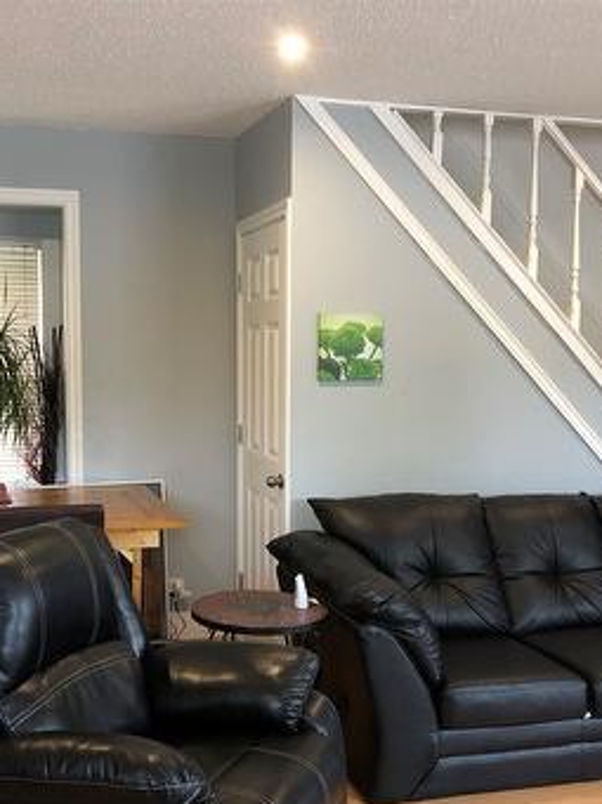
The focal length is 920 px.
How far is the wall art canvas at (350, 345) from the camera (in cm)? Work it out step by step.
Endpoints: (350, 314), (350, 384)
Actual span ≈ 29.5 cm
Span in pixels = 384 - 314 = 70 px
Depth = focal length · actual span / span in pixels = 920 · 29.5 / 70 = 387.7 cm
